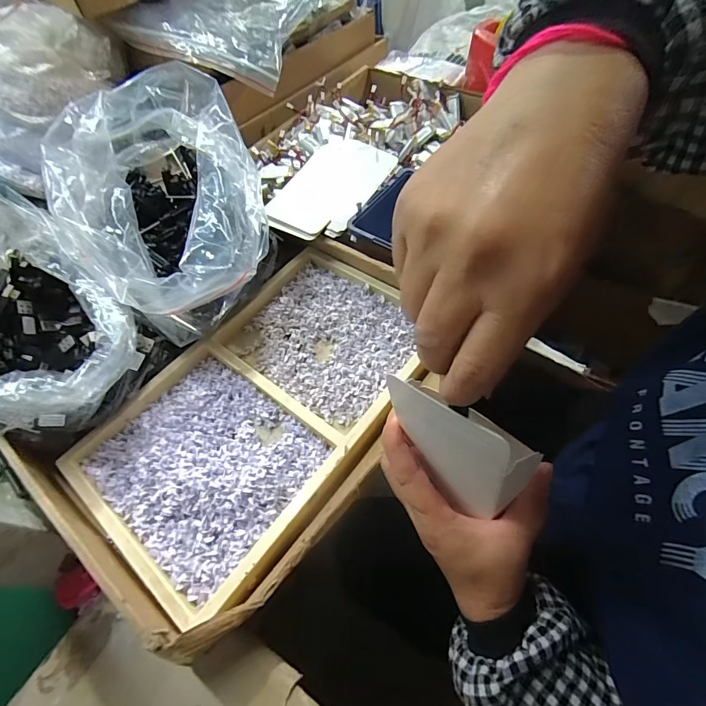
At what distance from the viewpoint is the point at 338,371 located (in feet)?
1.190

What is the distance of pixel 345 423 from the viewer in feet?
1.116

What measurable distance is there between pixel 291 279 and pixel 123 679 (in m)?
0.367

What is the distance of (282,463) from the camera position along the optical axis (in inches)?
12.31

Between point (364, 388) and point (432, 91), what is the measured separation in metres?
0.496

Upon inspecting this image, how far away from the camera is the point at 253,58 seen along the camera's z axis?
471 millimetres

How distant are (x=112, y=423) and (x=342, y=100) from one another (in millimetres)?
551

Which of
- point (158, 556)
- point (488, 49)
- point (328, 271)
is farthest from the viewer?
point (488, 49)

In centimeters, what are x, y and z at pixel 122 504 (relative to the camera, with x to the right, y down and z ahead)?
(-18.4, 12.1, 30.5)

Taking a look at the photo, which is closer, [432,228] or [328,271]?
[432,228]

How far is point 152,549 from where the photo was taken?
286 mm

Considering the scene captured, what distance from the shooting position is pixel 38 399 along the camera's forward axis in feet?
0.909

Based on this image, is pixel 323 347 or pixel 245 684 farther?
pixel 323 347

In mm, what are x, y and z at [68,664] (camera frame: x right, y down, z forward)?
(-201, 221, 271)

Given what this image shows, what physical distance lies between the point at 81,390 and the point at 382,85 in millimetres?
625

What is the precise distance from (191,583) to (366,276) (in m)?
0.312

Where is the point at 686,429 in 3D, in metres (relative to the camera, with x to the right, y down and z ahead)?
(0.188, 0.043, 0.217)

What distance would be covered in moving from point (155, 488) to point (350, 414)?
0.168 metres

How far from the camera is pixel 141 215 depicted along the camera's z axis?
429 millimetres

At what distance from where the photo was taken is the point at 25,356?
370 millimetres

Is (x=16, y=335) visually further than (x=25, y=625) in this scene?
Yes

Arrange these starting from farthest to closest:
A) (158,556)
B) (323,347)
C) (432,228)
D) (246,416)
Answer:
1. (323,347)
2. (246,416)
3. (158,556)
4. (432,228)

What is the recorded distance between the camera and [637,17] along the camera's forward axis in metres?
0.142
